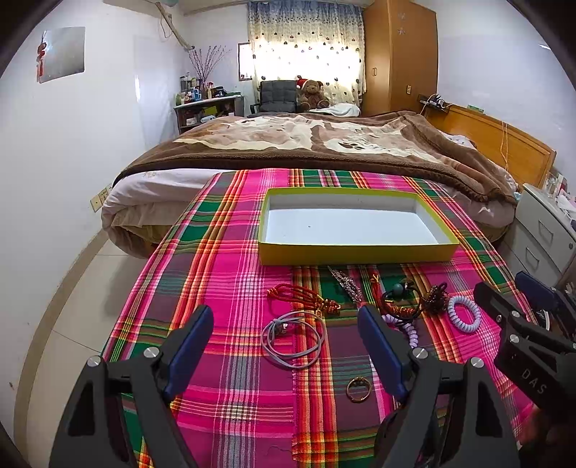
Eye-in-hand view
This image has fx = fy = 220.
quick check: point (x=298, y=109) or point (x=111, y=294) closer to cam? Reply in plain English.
Depth-wise, of point (x=298, y=109) and point (x=111, y=294), the nearer is point (x=111, y=294).
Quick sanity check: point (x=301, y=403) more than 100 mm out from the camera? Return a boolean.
True
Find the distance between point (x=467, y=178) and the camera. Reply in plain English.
Along the camera's viewing axis, point (x=467, y=178) is 593 mm out.
